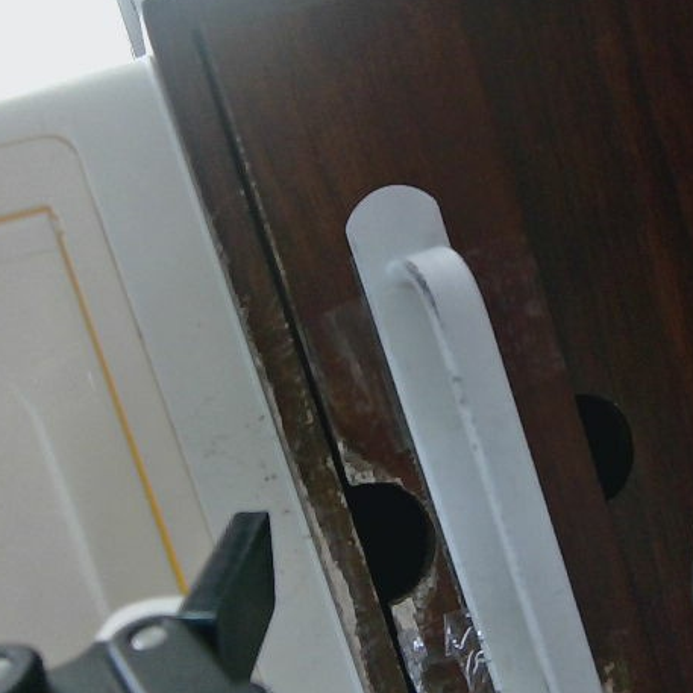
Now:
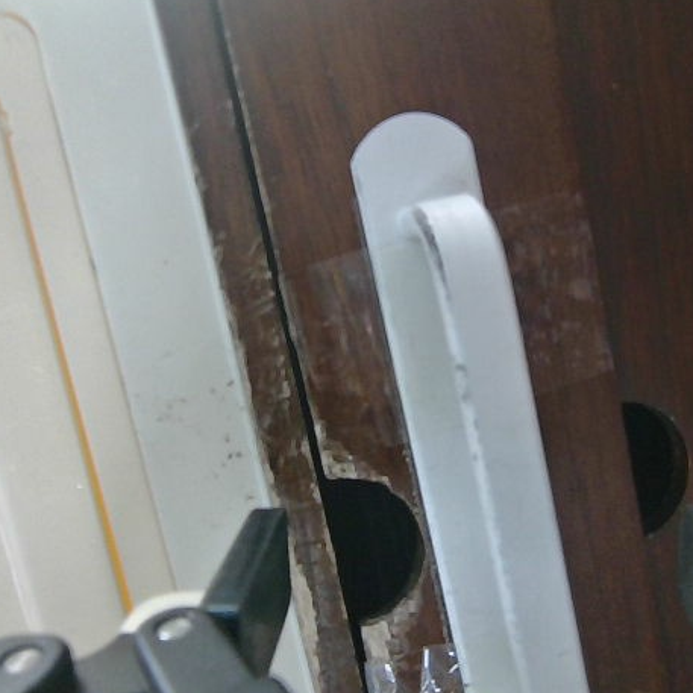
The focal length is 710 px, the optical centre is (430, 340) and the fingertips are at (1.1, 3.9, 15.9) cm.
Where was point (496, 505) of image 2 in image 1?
[495, 482]
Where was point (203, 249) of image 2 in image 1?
[231, 310]
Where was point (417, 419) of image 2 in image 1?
[419, 427]
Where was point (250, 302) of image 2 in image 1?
[274, 349]
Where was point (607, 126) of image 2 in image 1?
[537, 179]
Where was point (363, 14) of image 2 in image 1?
[342, 113]
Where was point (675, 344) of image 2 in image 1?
[610, 344]
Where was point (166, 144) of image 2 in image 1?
[191, 229]
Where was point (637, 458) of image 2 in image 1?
[592, 439]
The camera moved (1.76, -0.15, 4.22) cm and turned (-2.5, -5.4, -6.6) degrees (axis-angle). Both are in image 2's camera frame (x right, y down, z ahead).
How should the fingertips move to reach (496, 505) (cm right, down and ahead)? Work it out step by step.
In image 1: (495, 482)
Lens distortion: small
Corrected for the turn = (495, 482) rotated by (2.5, 5.4, 6.6) degrees = (547, 462)
Disparity in x = 547 - 496 = 51 px
Pixels from centre = 547 - 430 = 117 px
Depth = (focal length * move right - pixels from centre * move ahead) / disparity = (710 * 1.76 - 117 * 4.22) / 51 = (1249.6 - 493.74) / 51 = 755.86 / 51 = 14.8 cm
Right of the camera = (x - centre x) * depth / focal length = (496 - 430) * 14.8 / 710 = 1.4 cm
Down from the camera = (y - centre y) * depth / focal length = (505 - 340) * 14.8 / 710 = 3.4 cm
Offset = (right, down, depth) - fingertips = (1.4, 3.4, 14.8) - (1.1, 3.9, 15.9) = (0.3, -0.5, -1.1) cm
Would closing now pinch that exact spot? yes
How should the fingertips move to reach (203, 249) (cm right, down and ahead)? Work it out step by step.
In image 1: (231, 310)
Lens distortion: small
Corrected for the turn = (231, 310) rotated by (2.5, 5.4, 6.6) degrees = (307, 261)
Disparity in x = 307 - 203 = 104 px
Pixels from centre = 307 - 430 = -123 px
Depth = (focal length * move right - pixels from centre * move ahead) / disparity = (710 * 1.76 - (-123) * 4.22) / 104 = (1249.6 - (-519.06)) / 104 = 1768.66 / 104 = 17.0 cm
Right of the camera = (x - centre x) * depth / focal length = (203 - 430) * 17.0 / 710 = -5.4 cm
Down from the camera = (y - centre y) * depth / focal length = (249 - 340) * 17.0 / 710 = -2.2 cm
Offset = (right, down, depth) - fingertips = (-5.4, -2.2, 17.0) - (1.1, 3.9, 15.9) = (-6.5, -6.1, 1.1) cm
Would closing now pinch that exact spot? no
